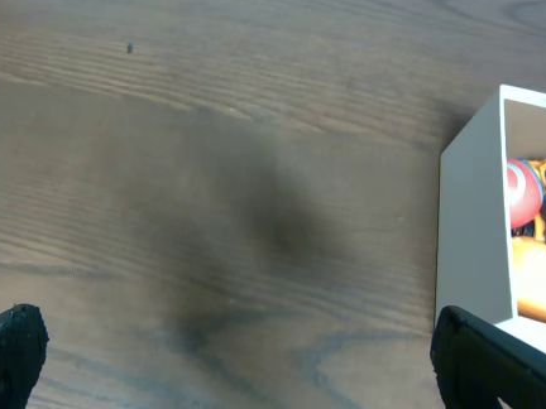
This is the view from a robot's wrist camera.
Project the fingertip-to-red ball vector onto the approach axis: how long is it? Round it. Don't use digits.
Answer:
twenty-one centimetres
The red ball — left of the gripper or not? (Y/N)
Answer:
N
